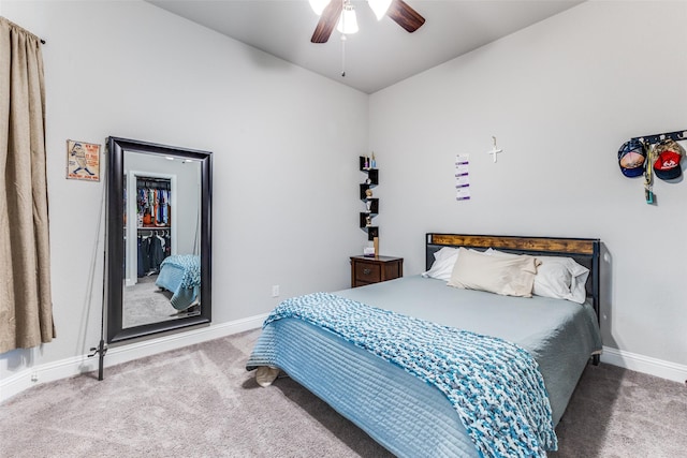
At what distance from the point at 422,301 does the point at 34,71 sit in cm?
299

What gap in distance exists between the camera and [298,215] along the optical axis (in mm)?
3598

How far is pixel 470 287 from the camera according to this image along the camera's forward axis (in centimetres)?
258

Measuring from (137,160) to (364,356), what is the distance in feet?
7.49

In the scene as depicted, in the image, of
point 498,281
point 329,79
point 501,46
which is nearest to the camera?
point 498,281

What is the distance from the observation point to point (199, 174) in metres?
2.80

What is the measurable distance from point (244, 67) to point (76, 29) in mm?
1290

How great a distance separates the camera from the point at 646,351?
233cm

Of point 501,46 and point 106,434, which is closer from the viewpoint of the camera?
point 106,434

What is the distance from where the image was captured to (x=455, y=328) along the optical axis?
1.65 metres

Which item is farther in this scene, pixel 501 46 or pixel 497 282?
pixel 501 46

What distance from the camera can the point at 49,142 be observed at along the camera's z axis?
215cm

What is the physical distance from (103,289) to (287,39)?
2692 millimetres

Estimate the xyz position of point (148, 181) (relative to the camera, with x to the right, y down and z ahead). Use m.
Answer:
(-1.57, -0.38, 2.52)

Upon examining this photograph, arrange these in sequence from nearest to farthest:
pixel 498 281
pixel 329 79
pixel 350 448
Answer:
pixel 350 448 → pixel 498 281 → pixel 329 79

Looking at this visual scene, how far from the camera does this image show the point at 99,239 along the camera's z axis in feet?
7.70

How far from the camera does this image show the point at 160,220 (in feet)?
8.39

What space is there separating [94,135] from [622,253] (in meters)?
4.10

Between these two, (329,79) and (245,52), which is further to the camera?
(329,79)

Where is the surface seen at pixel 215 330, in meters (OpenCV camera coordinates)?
(-1.22, 0.97, 2.97)

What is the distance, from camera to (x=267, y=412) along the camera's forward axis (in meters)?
1.84

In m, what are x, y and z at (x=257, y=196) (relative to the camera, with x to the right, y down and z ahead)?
(-0.90, -0.33, 3.24)

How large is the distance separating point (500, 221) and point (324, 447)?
2.52 m
